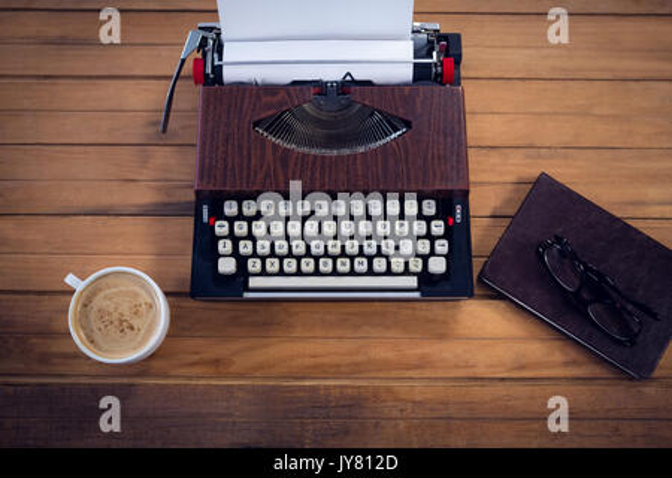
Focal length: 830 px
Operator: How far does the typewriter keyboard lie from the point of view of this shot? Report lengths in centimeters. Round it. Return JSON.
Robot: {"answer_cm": 86}
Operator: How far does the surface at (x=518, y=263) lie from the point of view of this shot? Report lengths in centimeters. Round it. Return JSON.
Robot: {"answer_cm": 88}
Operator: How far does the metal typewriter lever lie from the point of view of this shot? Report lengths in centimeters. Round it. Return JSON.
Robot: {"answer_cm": 89}
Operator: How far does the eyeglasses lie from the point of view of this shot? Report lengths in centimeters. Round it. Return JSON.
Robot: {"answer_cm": 87}
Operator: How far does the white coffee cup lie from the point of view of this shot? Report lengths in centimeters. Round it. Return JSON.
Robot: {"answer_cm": 82}
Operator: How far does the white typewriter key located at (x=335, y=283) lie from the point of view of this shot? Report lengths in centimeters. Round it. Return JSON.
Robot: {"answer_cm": 86}
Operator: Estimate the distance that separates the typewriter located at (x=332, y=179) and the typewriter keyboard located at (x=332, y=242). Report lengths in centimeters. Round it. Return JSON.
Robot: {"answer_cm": 6}
